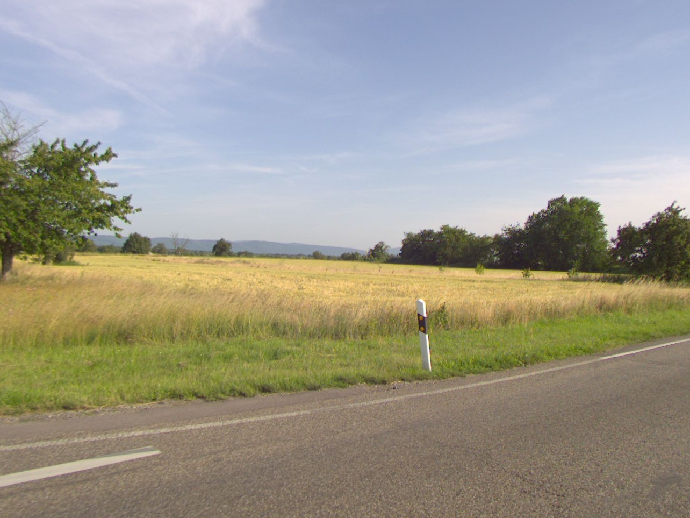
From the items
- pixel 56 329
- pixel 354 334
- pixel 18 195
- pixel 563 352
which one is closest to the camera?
pixel 563 352

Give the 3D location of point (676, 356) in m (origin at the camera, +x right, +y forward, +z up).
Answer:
(5.70, 9.47, -1.62)

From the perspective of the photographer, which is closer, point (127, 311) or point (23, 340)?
point (23, 340)

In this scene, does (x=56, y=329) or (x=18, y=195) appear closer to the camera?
(x=56, y=329)

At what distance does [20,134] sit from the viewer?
78.1 ft

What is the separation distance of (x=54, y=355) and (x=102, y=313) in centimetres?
246

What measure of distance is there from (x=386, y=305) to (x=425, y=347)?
4109 mm

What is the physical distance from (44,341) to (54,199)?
19863mm

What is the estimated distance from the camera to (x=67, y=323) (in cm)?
1059

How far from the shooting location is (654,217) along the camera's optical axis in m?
40.1

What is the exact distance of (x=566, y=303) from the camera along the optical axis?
15964mm

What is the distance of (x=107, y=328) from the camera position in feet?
35.0

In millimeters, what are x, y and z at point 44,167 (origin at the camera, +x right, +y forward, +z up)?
(-14020, 24262, 4101)

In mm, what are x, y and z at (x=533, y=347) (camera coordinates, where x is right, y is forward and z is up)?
(3217, 9314, -1462)

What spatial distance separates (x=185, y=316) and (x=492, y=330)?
6974 mm

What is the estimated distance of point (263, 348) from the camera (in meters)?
9.84

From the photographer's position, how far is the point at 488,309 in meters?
14.2

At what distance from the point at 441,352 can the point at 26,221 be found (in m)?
20.3

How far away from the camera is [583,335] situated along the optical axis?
1116 centimetres

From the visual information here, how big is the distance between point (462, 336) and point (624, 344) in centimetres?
312

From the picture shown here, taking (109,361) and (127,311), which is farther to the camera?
(127,311)

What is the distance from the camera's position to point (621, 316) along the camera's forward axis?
15273 mm

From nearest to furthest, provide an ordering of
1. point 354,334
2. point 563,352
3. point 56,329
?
1. point 563,352
2. point 56,329
3. point 354,334
